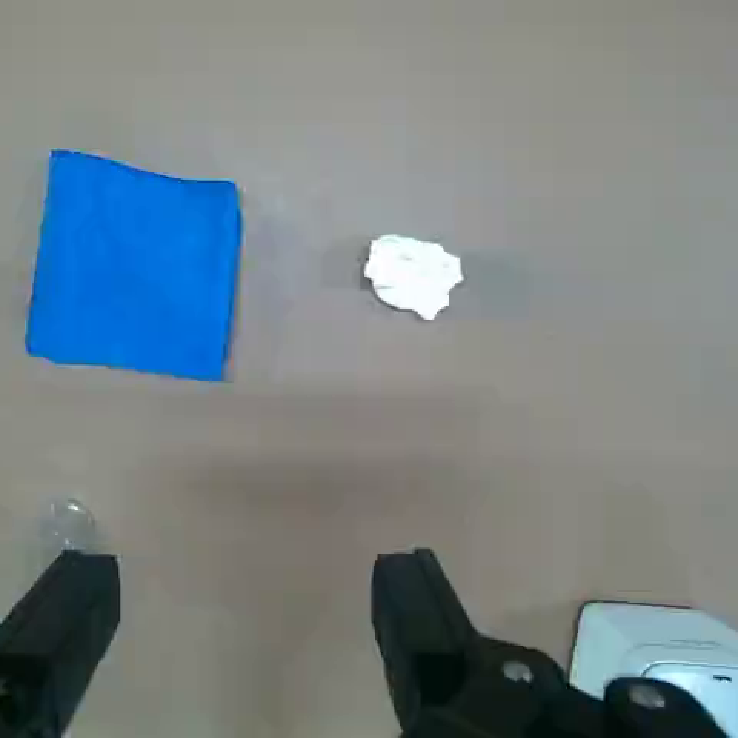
- the tissue est. width: 3.3 in
- the tissue range from camera: 21.6 in
